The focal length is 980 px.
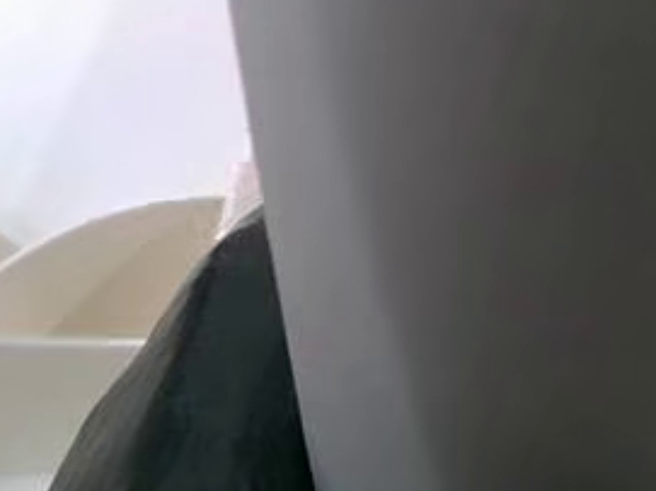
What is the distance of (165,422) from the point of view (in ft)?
0.202

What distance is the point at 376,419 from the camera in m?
0.057

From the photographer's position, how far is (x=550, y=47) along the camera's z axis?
4.6 cm

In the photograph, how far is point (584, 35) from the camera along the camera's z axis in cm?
4.5

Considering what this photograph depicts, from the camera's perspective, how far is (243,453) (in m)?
0.059

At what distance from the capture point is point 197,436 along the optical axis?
2.37 inches

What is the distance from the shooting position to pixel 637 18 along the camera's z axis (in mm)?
44

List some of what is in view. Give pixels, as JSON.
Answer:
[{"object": "leg", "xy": [652, 78]}]

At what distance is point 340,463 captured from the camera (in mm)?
61
